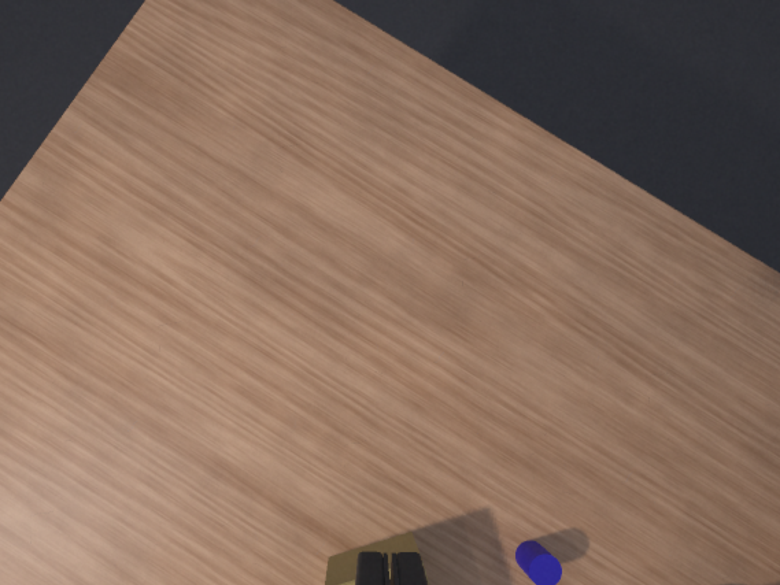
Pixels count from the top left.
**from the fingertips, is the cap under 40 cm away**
yes

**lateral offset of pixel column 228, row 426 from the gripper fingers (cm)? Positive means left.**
10.1

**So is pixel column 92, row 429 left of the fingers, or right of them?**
left

